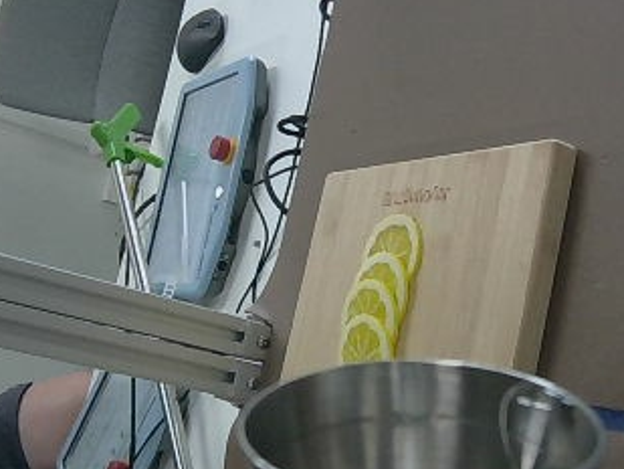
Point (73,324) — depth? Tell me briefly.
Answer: Estimated at 650 mm.
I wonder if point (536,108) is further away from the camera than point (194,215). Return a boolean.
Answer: false
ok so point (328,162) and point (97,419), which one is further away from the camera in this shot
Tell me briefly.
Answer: Looks like point (97,419).
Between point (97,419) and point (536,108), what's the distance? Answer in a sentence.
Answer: That's roughly 851 mm.
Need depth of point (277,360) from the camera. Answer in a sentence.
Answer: Point (277,360) sits about 698 mm away.
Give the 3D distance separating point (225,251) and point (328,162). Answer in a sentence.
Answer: My estimate is 356 mm.
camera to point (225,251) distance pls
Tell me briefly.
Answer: 1073 mm or so.
